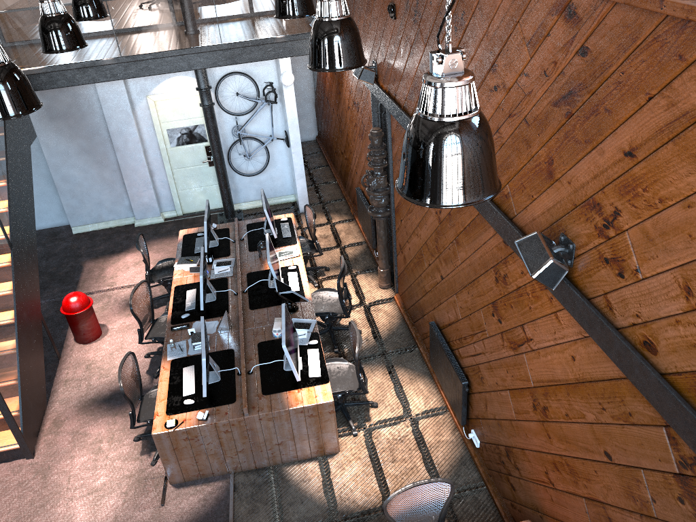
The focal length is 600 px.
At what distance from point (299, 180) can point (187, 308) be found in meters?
3.98

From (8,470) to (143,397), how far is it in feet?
5.20

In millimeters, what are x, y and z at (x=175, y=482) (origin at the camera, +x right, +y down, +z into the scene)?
(-1736, 2227, 6049)

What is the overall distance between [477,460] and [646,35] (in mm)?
4468

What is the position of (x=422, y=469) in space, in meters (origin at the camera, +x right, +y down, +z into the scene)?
(0.74, 2.07, 5.98)

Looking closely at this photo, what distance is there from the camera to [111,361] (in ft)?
25.5

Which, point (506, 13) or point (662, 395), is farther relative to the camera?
point (506, 13)

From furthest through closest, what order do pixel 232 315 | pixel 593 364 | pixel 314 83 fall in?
pixel 314 83, pixel 232 315, pixel 593 364

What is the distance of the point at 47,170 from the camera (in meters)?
10.7

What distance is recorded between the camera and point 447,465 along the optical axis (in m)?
6.00

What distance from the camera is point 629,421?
321cm

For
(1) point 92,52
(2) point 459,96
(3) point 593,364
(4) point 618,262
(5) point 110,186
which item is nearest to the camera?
(2) point 459,96

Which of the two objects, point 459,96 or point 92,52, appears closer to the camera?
point 459,96

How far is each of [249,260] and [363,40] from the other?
3.25 m

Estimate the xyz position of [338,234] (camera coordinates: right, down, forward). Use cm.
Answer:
(-17, -45, 1015)

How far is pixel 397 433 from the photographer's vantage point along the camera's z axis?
21.0 feet

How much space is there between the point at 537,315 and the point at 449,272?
1.85 meters

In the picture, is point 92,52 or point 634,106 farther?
point 92,52

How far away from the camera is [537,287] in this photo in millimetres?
4009

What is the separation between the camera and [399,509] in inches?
182

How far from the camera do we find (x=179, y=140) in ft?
34.5

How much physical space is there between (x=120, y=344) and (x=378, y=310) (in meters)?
3.49

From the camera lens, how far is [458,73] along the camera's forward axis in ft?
7.60
